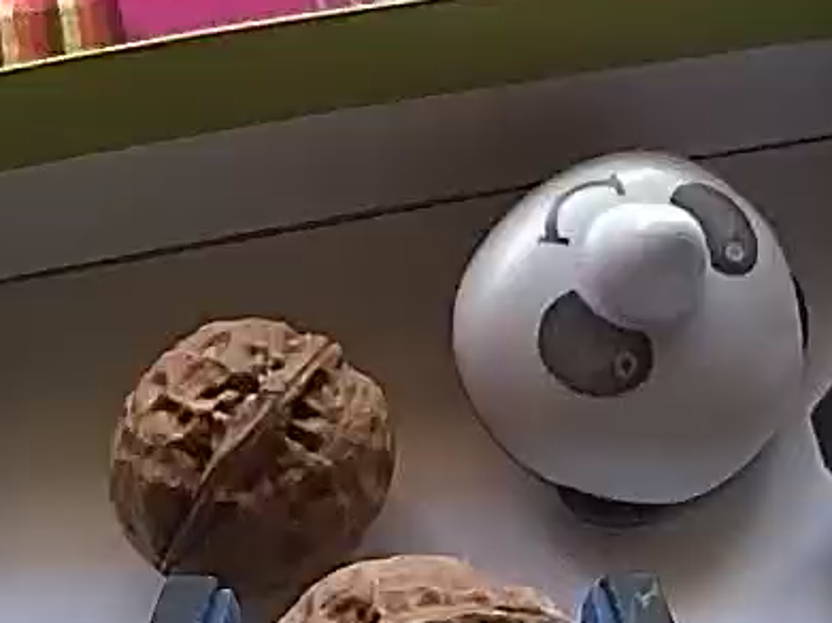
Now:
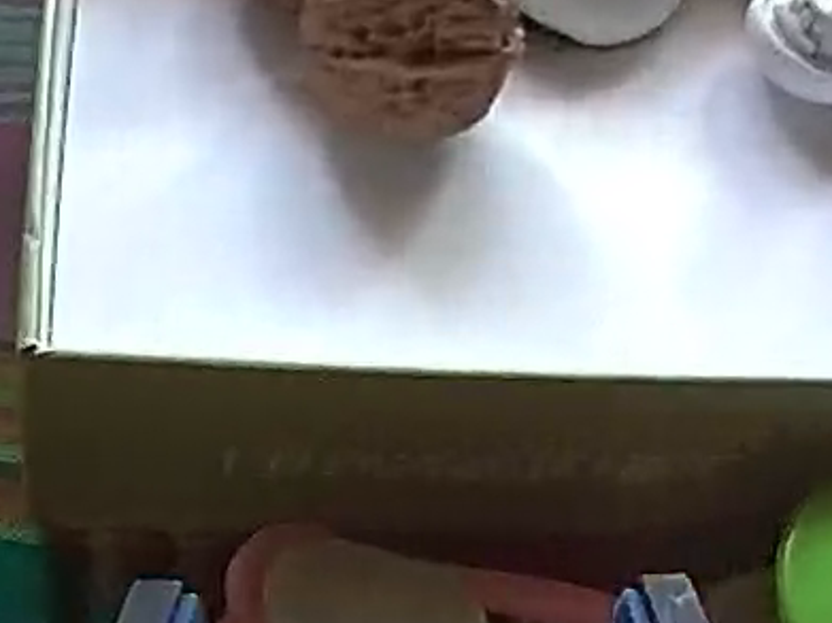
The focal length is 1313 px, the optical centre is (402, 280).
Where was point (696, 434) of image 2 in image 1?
out of view
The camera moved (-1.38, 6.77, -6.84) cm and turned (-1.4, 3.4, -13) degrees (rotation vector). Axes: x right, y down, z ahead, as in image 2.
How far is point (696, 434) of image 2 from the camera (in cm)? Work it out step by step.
In image 1: out of view, so can't triangulate
Estimated depth ≈ 14.2 cm
